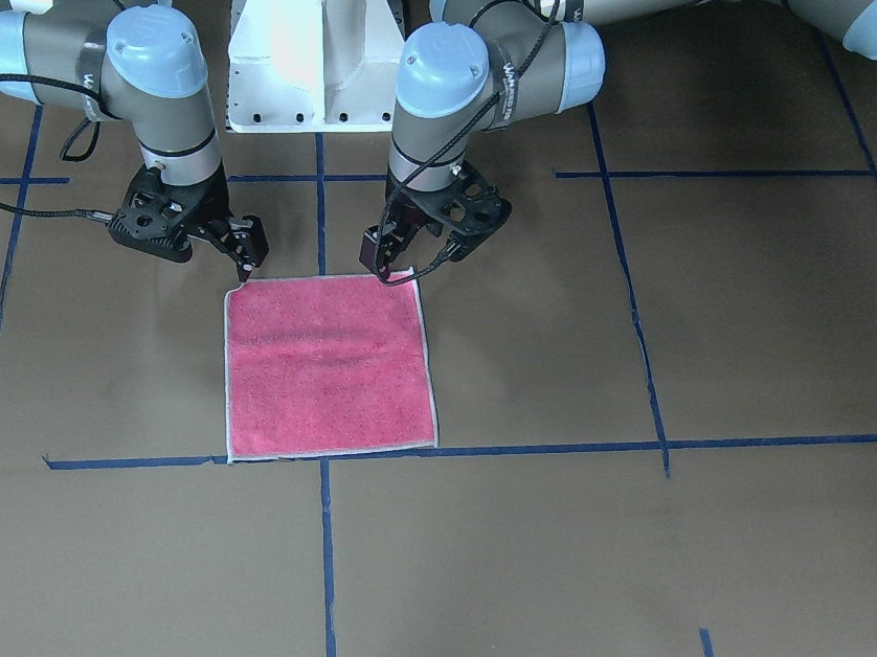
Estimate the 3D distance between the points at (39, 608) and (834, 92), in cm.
130.4
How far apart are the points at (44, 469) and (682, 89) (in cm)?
103.4
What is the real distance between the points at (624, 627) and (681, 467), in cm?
20.1
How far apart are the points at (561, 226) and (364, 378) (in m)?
0.351
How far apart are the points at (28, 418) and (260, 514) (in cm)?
29.3
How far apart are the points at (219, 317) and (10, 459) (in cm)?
28.6
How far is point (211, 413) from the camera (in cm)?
84.9
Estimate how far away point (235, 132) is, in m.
1.020
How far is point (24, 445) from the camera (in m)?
0.824
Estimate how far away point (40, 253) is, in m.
0.922
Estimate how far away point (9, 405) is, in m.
0.843
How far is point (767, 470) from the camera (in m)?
0.849
